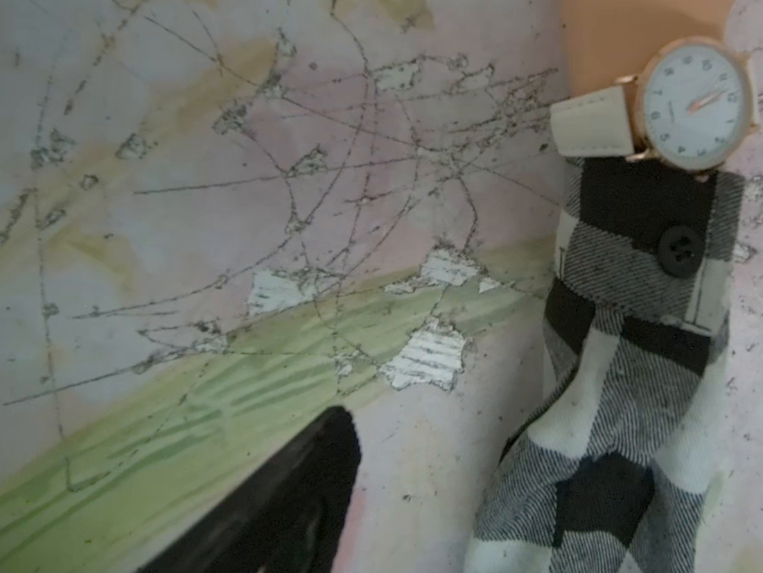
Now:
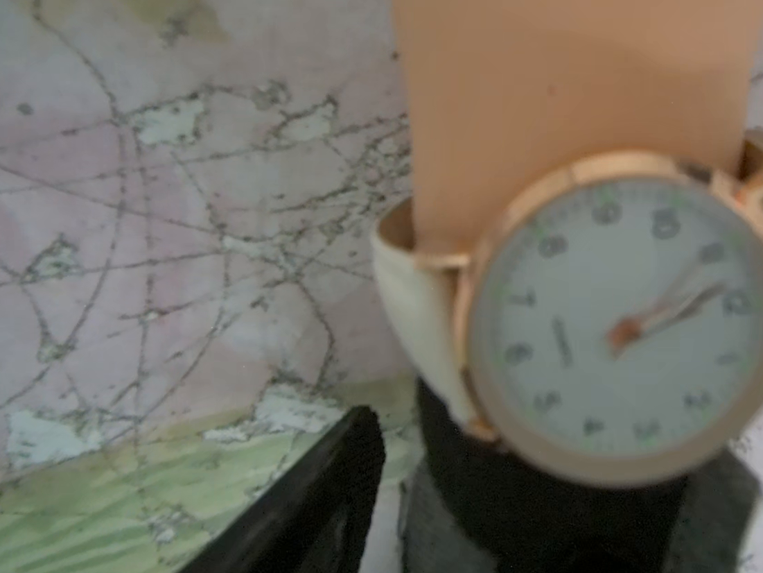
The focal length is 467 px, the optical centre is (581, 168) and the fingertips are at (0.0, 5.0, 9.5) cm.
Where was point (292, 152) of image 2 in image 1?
[465, 96]
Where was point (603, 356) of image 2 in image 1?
[685, 117]
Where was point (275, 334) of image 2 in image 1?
[441, 213]
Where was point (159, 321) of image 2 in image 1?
[368, 204]
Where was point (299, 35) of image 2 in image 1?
[477, 29]
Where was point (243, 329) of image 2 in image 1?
[421, 210]
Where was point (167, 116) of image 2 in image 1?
[396, 72]
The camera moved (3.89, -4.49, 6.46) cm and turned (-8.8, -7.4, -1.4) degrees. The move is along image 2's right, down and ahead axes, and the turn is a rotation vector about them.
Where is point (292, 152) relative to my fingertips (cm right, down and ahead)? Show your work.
Same point in image 1: (465, 96)
Lens distortion: small
Without the rotation = (465, 96) rotated by (8.8, 7.4, 1.4) degrees = (527, 21)
Disparity in x = 527 - 292 = 235 px
Pixels from centre = 527 - 581 = -54 px
Depth = (focal length * move right - pixels from centre * move ahead) / disparity = (467 * 3.89 - (-54) * 6.46) / 235 = (1816.63 - (-348.84)) / 235 = 2165.47 / 235 = 9.2 cm
Right of the camera = (x - centre x) * depth / focal length = (292 - 581) * 9.2 / 467 = -5.7 cm
Down from the camera = (y - centre y) * depth / focal length = (152 - 168) * 9.2 / 467 = -0.3 cm
From the fingertips = (right, down, depth) - fingertips = (-5.7, -0.3, 9.2) - (0.0, 5.0, 9.5) = (-5.7, -5.3, -0.3) cm
If I closed now, would that point be between the fingertips? no
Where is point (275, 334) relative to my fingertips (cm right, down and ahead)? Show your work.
Same point in image 1: (441, 213)
Lens distortion: small
Without the rotation = (441, 213) rotated by (8.8, 7.4, 1.4) degrees = (505, 138)
Disparity in x = 505 - 275 = 230 px
Pixels from centre = 505 - 581 = -76 px
Depth = (focal length * move right - pixels from centre * move ahead) / disparity = (467 * 3.89 - (-76) * 6.46) / 230 = (1816.63 - (-490.96)) / 230 = 2307.59 / 230 = 10.0 cm
Right of the camera ≈ -6.6 cm
Down from the camera ≈ 3.3 cm
From the fingertips = (right, down, depth) - fingertips = (-6.6, 3.3, 10.0) - (0.0, 5.0, 9.5) = (-6.6, -1.7, 0.5) cm
If I closed now, would that point be between the fingertips? no
